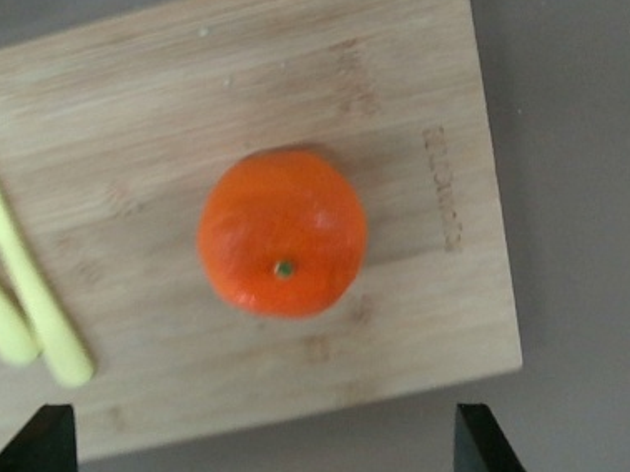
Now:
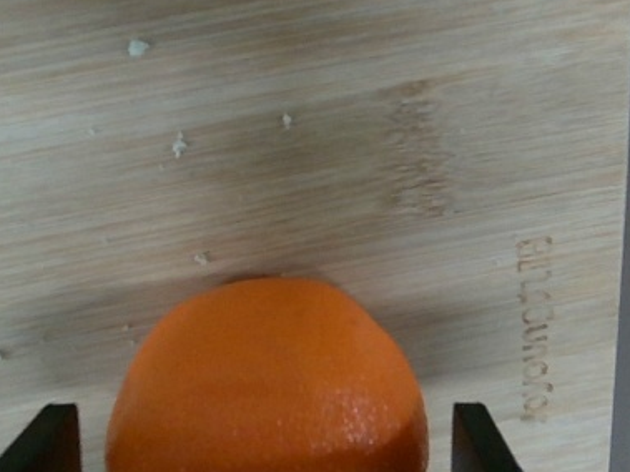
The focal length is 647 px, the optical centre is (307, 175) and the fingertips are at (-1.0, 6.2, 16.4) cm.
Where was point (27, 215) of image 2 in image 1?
[150, 125]
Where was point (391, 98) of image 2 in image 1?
[337, 50]
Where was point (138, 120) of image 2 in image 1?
[206, 70]
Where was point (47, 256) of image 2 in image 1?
[161, 148]
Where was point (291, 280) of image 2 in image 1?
[292, 154]
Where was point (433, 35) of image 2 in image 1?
[355, 15]
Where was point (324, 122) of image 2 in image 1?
[303, 65]
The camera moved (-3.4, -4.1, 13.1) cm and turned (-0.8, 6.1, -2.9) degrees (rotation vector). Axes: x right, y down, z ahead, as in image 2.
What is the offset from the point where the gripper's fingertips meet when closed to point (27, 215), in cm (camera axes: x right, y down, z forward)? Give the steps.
In image 1: (150, 125)
Lens distortion: small
With the camera's turn undone = (150, 125) rotated by (0.8, -6.1, 2.9) degrees = (78, 104)
Shift in y = 104 - 215 = -111 px
Pixels from centre = 104 - 175 = -71 px
Depth = (focal length · move down - pixels from centre · move ahead) / shift = (647 · (-4.1) - (-71) · 13.1) / (-111) = (-2652.7 - (-930.1)) / (-111) = -1722.6 / (-111) = 15.5 cm
Right of the camera = (x - centre x) · depth / focal length = (27 - 307) · 15.5 / 647 = -6.7 cm
Down from the camera = (y - centre y) · depth / focal length = (215 - 175) · 15.5 / 647 = 1.0 cm
From the fingertips = (right, down, depth) - fingertips = (-6.7, 1.0, 15.5) - (-1.0, 6.2, 16.4) = (-5.7, -5.2, -0.9) cm
Is that point where the fingertips would close? no
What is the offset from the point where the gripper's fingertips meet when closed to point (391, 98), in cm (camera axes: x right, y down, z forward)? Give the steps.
In image 1: (337, 50)
Lens distortion: small
With the camera's turn undone = (337, 50) rotated by (0.8, -6.1, 2.9) degrees = (275, 41)
Shift in x = 275 - 391 = -116 px
Pixels from centre = 275 - 307 = -32 px
Depth = (focal length · move right - pixels from centre · move ahead) / shift = (647 · (-3.4) - (-32) · 13.1) / (-116) = (-2199.8 - (-419.2)) / (-116) = -1780.6 / (-116) = 15.3 cm
Right of the camera = (x - centre x) · depth / focal length = (391 - 307) · 15.3 / 647 = 2.0 cm
Down from the camera = (y - centre y) · depth / focal length = (98 - 175) · 15.3 / 647 = -1.8 cm
From the fingertips = (right, down, depth) - fingertips = (2.0, -1.8, 15.3) - (-1.0, 6.2, 16.4) = (3.0, -8.0, -1.1) cm
Is that point where the fingertips would close? no
